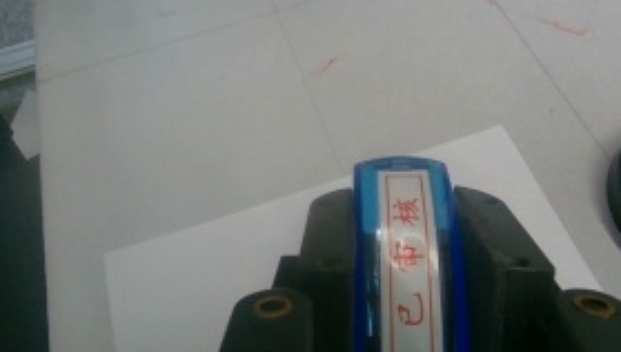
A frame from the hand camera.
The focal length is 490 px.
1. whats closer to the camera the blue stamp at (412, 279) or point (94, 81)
The blue stamp at (412, 279).
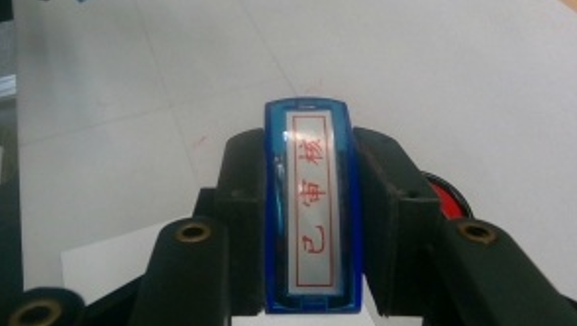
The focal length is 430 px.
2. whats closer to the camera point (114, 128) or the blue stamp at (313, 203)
The blue stamp at (313, 203).
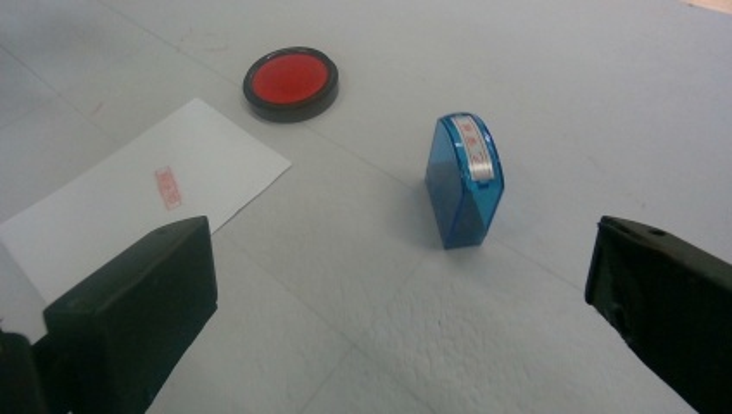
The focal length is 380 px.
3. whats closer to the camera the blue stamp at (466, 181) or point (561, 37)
The blue stamp at (466, 181).
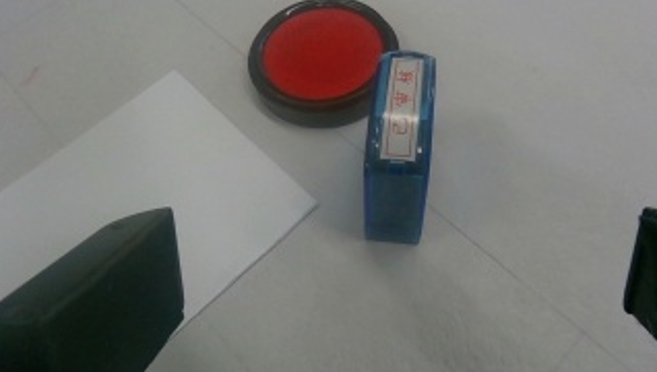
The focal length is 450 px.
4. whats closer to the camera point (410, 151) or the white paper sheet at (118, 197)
Point (410, 151).
